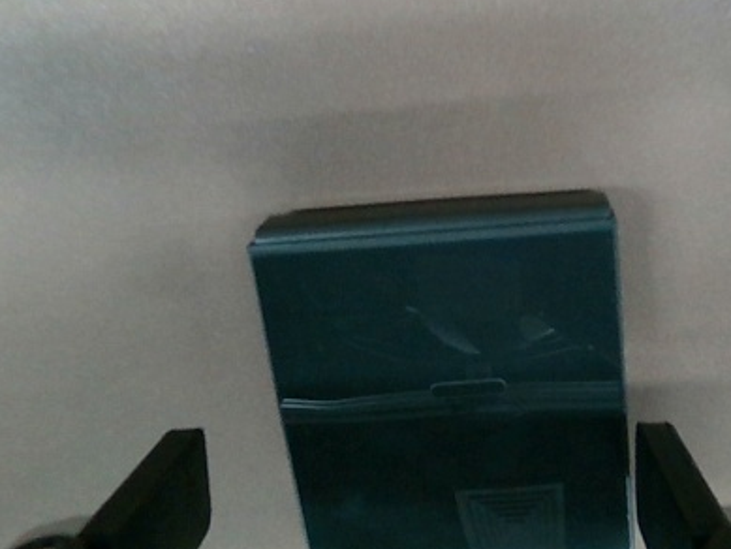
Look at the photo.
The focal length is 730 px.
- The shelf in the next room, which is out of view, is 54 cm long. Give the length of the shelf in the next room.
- The shelf in the next room is 54 cm long.
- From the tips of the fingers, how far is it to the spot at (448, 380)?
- 1.2 inches
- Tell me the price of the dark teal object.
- I can't tell its price from the photo.
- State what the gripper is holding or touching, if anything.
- The gripper doesn't appear to be holding anything, though its right finger is very close to the dark teal box-like object.
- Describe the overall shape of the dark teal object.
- Roughly rectangular and box-like
